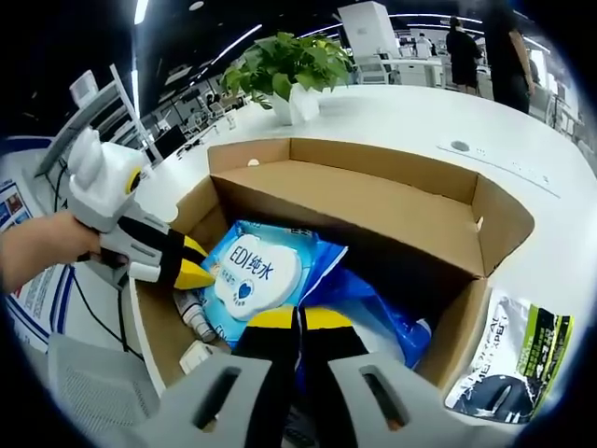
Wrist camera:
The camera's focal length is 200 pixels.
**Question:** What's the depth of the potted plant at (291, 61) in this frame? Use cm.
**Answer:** 38.1

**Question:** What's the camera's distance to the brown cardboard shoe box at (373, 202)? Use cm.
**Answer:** 14.6

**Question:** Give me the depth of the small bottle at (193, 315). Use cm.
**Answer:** 16.7

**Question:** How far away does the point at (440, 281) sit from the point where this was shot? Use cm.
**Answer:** 8.2

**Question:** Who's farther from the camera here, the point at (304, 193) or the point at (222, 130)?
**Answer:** point at (222, 130)

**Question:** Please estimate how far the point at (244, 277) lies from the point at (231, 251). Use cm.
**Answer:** 4.8

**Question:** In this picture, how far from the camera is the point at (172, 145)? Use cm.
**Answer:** 205.5

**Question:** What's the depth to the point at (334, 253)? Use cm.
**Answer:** 12.4

